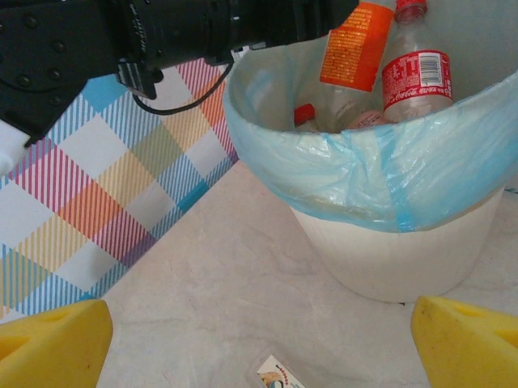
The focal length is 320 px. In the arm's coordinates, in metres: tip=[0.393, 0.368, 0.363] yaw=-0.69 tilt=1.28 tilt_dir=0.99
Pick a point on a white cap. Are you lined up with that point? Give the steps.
White cap: at (13, 139)
Where the gripper would land, going straight down: below the picture
Gap right in the picture ~ -0.121 m
Gap up in the picture ~ 0.096 m
Picture right, in the arm's axes = (cos(yaw), sin(yaw)) = (cos(-0.69), sin(-0.69)) = (0.771, -0.637)
Picture up, in the arm's axes = (-sin(yaw), cos(yaw)) = (0.637, 0.771)
Move = gap right * picture right + gap up * picture up = -0.121 * (0.771, -0.637) + 0.096 * (0.637, 0.771) = (-0.032, 0.151) m
Goal = tip + move = (0.393, 0.368) + (-0.032, 0.151) = (0.361, 0.519) m
Distance to move = sqrt((-0.032)**2 + 0.151**2) = 0.154 m
Lined up (within 0.02 m)? 0.154 >= 0.02, so no
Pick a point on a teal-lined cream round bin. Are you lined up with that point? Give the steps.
Teal-lined cream round bin: at (394, 202)
Where the gripper would land, going straight down: below the picture
Gap right in the picture ~ 0.065 m
Gap up in the picture ~ 0.110 m
Picture right, in the arm's axes = (cos(yaw), sin(yaw)) = (cos(-0.69), sin(-0.69)) = (0.771, -0.637)
Picture up, in the arm's axes = (-sin(yaw), cos(yaw)) = (0.637, 0.771)
Move = gap right * picture right + gap up * picture up = 0.065 * (0.771, -0.637) + 0.110 * (0.637, 0.771) = (0.120, 0.043) m
Goal = tip + move = (0.393, 0.368) + (0.120, 0.043) = (0.513, 0.411) m
Distance to move = sqrt(0.120**2 + 0.043**2) = 0.127 m
Lined up (within 0.02 m)? 0.127 >= 0.02, so no
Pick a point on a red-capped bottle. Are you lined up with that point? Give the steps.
Red-capped bottle: at (416, 76)
Where the gripper would land, going straight down: below the picture
Gap right in the picture ~ 0.126 m
Gap up in the picture ~ 0.244 m
Picture right, in the arm's axes = (cos(yaw), sin(yaw)) = (cos(-0.69), sin(-0.69)) = (0.771, -0.637)
Picture up, in the arm's axes = (-sin(yaw), cos(yaw)) = (0.637, 0.771)
Move = gap right * picture right + gap up * picture up = 0.126 * (0.771, -0.637) + 0.244 * (0.637, 0.771) = (0.253, 0.108) m
Goal = tip + move = (0.393, 0.368) + (0.253, 0.108) = (0.646, 0.476) m
Distance to move = sqrt(0.253**2 + 0.108**2) = 0.275 m
Lined up (within 0.02 m)? 0.275 >= 0.02, so no
